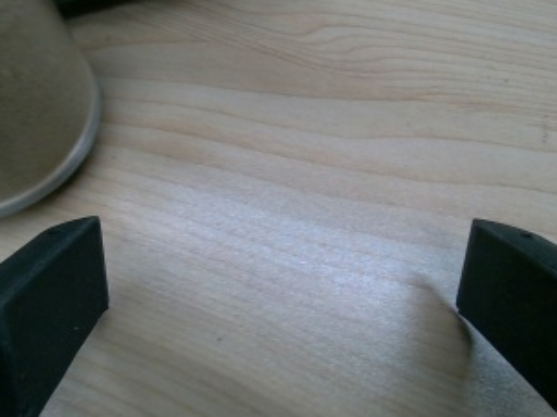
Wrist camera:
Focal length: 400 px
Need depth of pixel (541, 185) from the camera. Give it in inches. Approximately 4.3 inches.
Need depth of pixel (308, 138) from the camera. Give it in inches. Approximately 4.5 inches.
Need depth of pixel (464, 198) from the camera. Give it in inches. Approximately 4.2 inches.
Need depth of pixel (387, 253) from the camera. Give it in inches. Approximately 4.0 inches.
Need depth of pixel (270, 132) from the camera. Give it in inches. Approximately 4.6 inches.
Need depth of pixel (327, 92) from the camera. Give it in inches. Approximately 4.8 inches.
